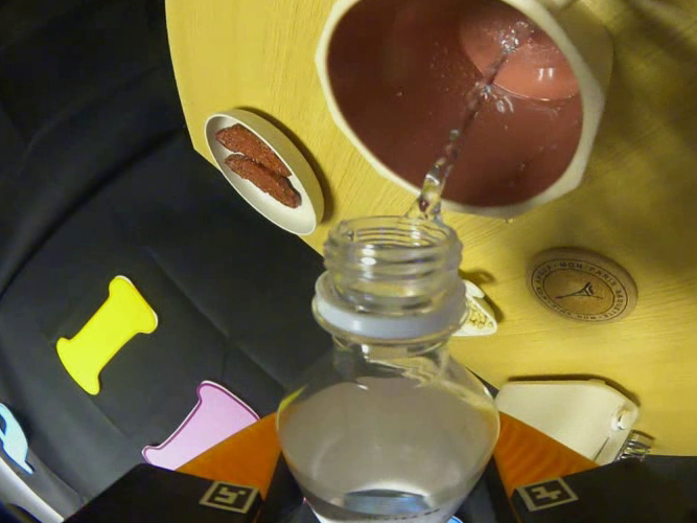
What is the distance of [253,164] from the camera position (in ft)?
1.47

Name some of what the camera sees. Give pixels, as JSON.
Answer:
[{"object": "cup", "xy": [462, 92]}, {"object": "clear bottle", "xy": [388, 421]}]

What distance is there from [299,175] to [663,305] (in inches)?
15.30

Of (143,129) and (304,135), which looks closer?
(304,135)

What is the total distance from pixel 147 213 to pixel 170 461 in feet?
2.06

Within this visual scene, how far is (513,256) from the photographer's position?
283 mm

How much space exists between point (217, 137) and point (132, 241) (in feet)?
1.36

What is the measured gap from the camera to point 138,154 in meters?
0.75

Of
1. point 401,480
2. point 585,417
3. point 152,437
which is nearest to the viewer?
point 401,480

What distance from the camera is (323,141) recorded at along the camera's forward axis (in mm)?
343

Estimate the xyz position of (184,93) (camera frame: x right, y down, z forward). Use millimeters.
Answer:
(-284, -318, 461)

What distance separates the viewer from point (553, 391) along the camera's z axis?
332mm

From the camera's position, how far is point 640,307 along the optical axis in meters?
0.21

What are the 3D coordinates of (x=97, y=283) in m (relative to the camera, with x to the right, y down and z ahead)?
(-0.589, 0.055, 0.638)

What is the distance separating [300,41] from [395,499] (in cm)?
32.7

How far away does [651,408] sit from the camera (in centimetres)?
29.4

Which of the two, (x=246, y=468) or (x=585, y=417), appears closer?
(x=246, y=468)

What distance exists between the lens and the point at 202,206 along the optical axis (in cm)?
72.5
